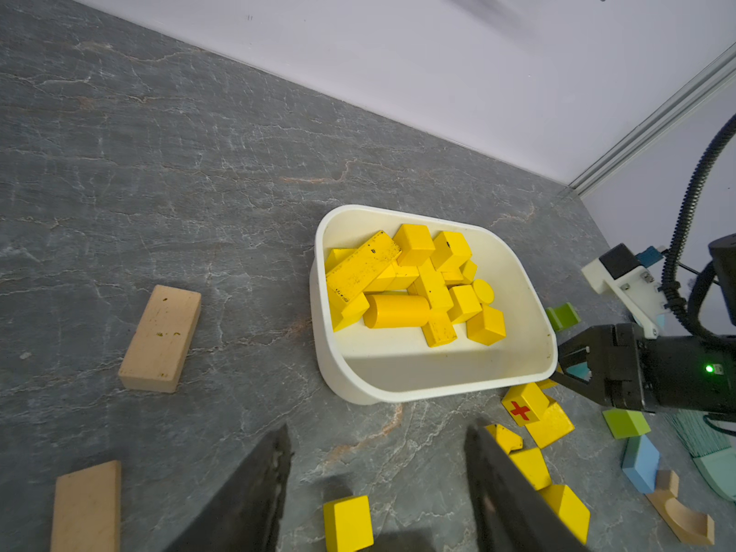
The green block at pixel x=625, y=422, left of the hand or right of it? right
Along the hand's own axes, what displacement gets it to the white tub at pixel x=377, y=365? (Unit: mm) 7 mm to the right, 113 mm down and 157 mm forward
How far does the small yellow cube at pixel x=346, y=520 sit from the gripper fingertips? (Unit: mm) 142 mm
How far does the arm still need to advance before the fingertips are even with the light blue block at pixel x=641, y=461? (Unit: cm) 16 cm
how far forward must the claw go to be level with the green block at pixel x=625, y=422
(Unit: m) 0.19 m
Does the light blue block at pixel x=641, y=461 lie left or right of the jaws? right
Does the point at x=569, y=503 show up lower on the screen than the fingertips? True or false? true
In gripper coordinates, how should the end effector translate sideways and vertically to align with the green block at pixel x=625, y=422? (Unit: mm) 304 mm to the right and 229 mm down
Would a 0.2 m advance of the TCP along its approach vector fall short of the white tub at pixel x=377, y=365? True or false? false
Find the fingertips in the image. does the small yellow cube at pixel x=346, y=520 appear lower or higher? lower
